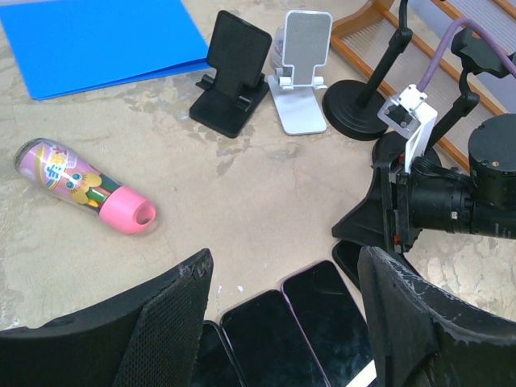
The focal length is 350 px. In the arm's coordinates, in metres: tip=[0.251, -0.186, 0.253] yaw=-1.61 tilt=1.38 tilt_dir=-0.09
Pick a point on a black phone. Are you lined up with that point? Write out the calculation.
Black phone: pixel (214, 363)
Spot straight below the gripper: (236, 340)
Gap right in the image ≈ -0.018 m
Gap up in the image ≈ -0.022 m
Image right, in the arm's axes = (cos(yaw), sin(yaw)) = (cos(-1.61), sin(-1.61)) = (-0.039, -0.999)
Image up, in the arm's axes = (-sin(yaw), cos(yaw)) = (0.999, -0.039)
Move = gap right × image right + gap up × image up = -0.018 × (-0.039, -0.999) + (-0.022) × (0.999, -0.039) = (-0.021, 0.019) m
Goal = tip + move = (0.251, -0.186) + (-0.021, 0.019) = (0.230, -0.167) m
Length of the move = √((-0.021)² + 0.019²) = 0.028 m
Lined up (within 0.02 m)? 0.028 ≥ 0.02, so no
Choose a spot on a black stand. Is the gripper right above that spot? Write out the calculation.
Black stand: pixel (223, 108)
Spot straight below the gripper: (236, 340)
Gap right in the image ≈ -0.050 m
Gap up in the image ≈ 0.283 m
Image right, in the arm's axes = (cos(yaw), sin(yaw)) = (cos(-1.61), sin(-1.61)) = (-0.039, -0.999)
Image up, in the arm's axes = (-sin(yaw), cos(yaw)) = (0.999, -0.039)
Move = gap right × image right + gap up × image up = -0.050 × (-0.039, -0.999) + 0.283 × (0.999, -0.039) = (0.285, 0.039) m
Goal = tip + move = (0.251, -0.186) + (0.285, 0.039) = (0.536, -0.147) m
Length of the move = √(0.285² + 0.039²) = 0.288 m
Lined up (within 0.02 m)? 0.288 ≥ 0.02, so no
